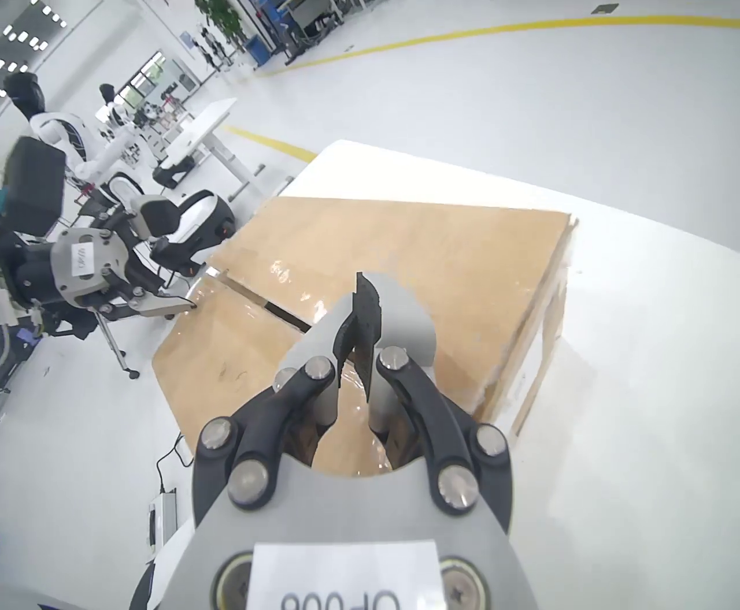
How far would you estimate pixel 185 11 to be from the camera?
14.279 ft

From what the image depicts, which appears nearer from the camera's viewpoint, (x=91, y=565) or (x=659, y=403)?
(x=659, y=403)

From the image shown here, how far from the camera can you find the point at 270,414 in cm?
7.1

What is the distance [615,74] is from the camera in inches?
43.07

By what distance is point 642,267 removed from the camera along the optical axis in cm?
24.2

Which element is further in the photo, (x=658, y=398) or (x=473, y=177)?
(x=473, y=177)

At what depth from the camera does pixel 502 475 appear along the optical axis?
0.061 metres

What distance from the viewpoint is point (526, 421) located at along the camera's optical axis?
0.235 m

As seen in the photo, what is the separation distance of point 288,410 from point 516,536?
24.7cm

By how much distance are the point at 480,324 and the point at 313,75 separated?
4.013 metres

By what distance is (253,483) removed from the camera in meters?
0.055

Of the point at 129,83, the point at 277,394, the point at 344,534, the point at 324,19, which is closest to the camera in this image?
the point at 344,534

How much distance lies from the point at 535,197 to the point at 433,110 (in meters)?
1.638

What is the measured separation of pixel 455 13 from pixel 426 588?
3323mm

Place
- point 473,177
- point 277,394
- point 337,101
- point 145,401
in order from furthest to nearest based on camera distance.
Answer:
point 337,101 → point 145,401 → point 473,177 → point 277,394

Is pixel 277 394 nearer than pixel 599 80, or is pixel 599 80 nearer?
pixel 277 394

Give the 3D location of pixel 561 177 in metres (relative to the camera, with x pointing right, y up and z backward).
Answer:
(0.753, 0.445, -1.006)

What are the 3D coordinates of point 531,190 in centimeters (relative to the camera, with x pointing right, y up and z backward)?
(21.2, 13.0, -33.8)

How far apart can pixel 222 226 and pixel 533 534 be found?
7.327 ft

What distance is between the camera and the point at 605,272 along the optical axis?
0.844 ft

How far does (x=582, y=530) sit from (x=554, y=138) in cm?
139.0

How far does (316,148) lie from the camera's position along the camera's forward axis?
2107mm

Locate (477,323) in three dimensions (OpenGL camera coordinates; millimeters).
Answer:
(52, -13, -125)
